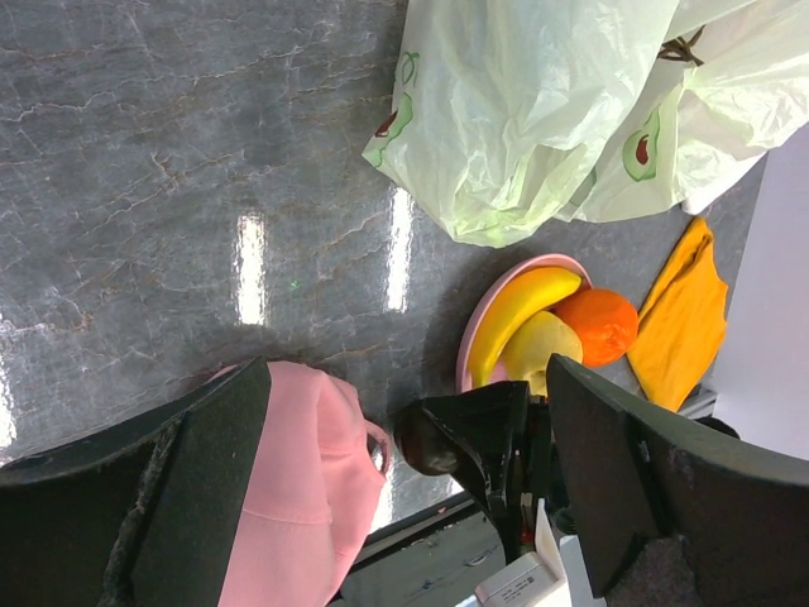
With 12 o'clock as straight ahead, which is closer to the direction of the pink plate at (554, 259) for a viewer in front of the camera looking back at it: 3 o'clock or 9 o'clock? 9 o'clock
If I nudge the yellow fruit at (540, 287) horizontally to decrease its separation from the gripper, does it move left or right? Left
